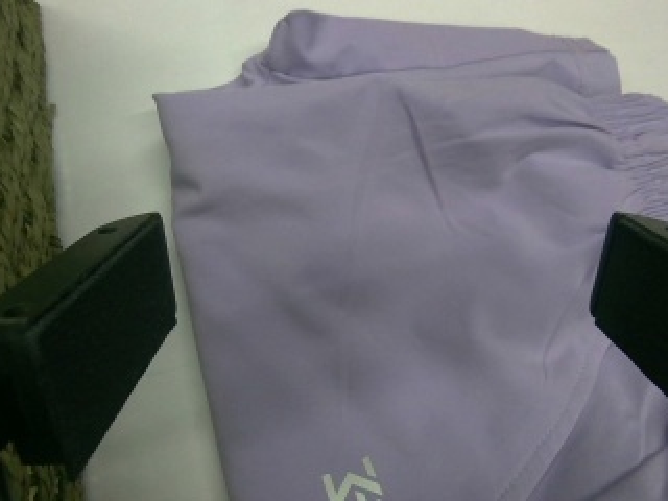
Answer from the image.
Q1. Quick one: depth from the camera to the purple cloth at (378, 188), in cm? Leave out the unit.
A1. 16.8

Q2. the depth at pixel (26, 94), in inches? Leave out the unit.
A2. 6.6

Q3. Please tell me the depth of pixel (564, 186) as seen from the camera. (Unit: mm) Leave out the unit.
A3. 165

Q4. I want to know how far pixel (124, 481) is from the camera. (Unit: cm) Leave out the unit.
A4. 15.1

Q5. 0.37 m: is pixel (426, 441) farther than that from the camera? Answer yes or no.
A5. no

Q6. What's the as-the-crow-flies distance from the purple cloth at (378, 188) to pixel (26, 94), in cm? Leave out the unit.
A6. 13.3

